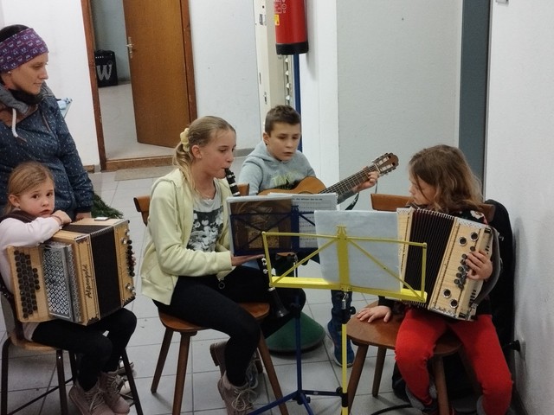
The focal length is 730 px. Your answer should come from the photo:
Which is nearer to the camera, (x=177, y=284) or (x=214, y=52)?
(x=177, y=284)

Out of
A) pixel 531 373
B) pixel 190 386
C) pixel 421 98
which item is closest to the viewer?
pixel 531 373

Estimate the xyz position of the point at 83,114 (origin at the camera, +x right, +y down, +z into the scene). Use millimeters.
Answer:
(-1691, -813, 6352)

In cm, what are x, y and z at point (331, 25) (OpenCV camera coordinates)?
(29, -95, 379)

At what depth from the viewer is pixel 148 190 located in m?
5.82

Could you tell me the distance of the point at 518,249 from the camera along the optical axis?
8.53ft

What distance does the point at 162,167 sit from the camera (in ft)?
21.7

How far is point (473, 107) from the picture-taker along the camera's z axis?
3.82 metres

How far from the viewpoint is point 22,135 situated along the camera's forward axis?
8.95 ft

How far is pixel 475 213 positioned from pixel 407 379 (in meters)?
0.59

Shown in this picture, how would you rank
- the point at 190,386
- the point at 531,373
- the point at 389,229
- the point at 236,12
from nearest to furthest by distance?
the point at 389,229 < the point at 531,373 < the point at 190,386 < the point at 236,12

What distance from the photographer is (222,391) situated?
2674 mm

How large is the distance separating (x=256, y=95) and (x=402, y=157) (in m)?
2.86

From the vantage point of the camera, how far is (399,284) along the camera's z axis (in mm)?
2055

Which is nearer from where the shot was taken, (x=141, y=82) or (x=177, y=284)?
(x=177, y=284)

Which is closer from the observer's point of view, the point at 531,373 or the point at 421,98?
the point at 531,373

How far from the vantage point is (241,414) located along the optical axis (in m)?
2.65

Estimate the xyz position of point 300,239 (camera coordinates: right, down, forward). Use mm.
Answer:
(78, 103, 2373)

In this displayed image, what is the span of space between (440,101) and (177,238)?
6.28ft

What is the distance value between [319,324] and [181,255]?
40.7 inches

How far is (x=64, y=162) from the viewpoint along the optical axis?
2.94m

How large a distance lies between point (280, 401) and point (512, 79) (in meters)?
1.41

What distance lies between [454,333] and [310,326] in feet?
2.98
